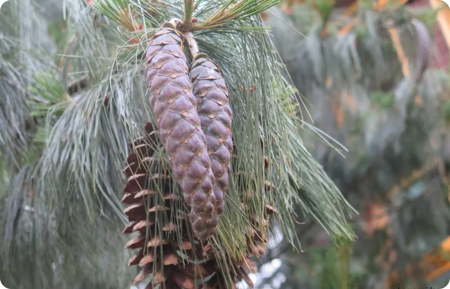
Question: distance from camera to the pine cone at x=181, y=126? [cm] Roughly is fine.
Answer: Estimated at 51 cm.

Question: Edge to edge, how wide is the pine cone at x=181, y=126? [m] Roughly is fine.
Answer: It's about 0.03 m across.

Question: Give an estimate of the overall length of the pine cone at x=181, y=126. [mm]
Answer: About 165 mm.

